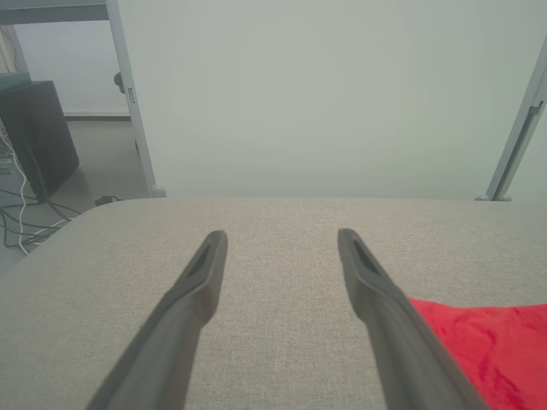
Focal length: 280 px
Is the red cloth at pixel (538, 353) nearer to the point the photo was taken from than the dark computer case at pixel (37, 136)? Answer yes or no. Yes
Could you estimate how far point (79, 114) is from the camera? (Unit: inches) I'd say 111.0 in.
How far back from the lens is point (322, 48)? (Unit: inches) I'd estimate 25.0 in.
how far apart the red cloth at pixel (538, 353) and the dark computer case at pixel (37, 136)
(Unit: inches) About 67.5 in.
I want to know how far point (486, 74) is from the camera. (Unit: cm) Depth: 63.1 cm.
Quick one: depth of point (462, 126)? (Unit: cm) About 69.1 cm from the camera.
